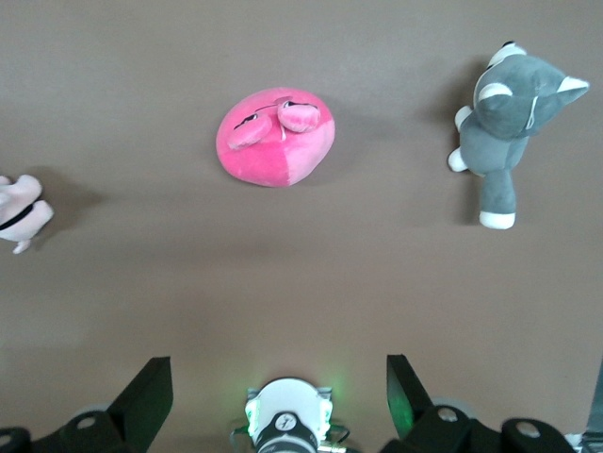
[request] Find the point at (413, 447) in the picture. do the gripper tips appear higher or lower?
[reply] The gripper tips are higher in the picture.
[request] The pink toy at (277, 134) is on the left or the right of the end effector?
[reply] Should be left.
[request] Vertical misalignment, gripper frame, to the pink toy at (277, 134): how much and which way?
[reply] Go 0.147 m up.
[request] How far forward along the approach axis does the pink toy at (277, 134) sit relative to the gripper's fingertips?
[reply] 0.352 m along the approach axis.
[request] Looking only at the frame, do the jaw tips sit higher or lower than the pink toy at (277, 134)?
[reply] The jaw tips are lower in the frame.
